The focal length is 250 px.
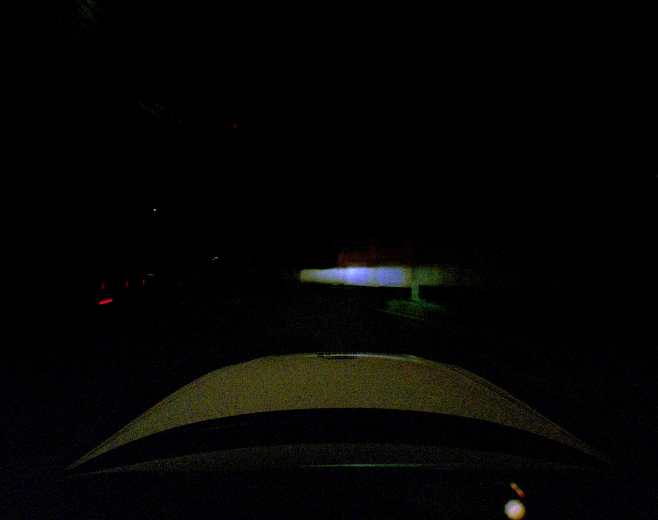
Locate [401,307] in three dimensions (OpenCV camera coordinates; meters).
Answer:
(2.19, 1.54, 7.90)

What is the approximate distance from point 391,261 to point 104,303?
16764 millimetres

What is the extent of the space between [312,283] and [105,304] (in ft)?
66.1

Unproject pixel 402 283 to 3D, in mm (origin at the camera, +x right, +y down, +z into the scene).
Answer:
(5016, 1783, 18011)

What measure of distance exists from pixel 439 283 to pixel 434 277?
21.6 inches

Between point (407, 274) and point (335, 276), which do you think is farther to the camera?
point (335, 276)

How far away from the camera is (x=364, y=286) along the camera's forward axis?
20259mm

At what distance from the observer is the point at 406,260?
1734 cm

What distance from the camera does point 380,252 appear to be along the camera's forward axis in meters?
18.8

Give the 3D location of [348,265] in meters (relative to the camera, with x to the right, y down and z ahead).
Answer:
(1.31, 0.62, 21.36)

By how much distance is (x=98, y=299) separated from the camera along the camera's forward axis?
4043mm

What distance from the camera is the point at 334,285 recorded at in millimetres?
21939

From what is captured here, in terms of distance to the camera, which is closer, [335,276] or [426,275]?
[426,275]

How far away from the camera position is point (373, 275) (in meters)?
19.2

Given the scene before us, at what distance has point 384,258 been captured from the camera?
18592 mm

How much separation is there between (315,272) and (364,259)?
6.02 metres

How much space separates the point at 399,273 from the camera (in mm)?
18148

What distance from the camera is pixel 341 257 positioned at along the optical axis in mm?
21701

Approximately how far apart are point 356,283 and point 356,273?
0.91 m

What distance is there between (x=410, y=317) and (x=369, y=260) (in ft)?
41.6
